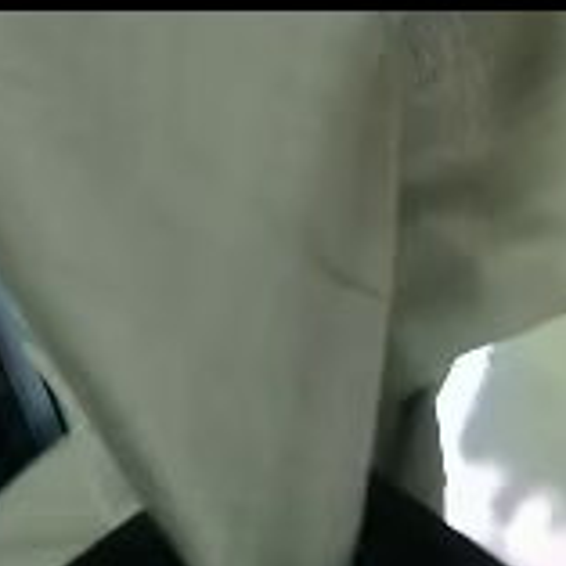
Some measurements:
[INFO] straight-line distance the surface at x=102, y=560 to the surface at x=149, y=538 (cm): 1.0
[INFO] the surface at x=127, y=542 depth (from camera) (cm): 11.6
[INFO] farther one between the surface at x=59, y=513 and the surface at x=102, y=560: surface at x=59, y=513
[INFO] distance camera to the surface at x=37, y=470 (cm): 32.7
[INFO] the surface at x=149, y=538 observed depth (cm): 11.7
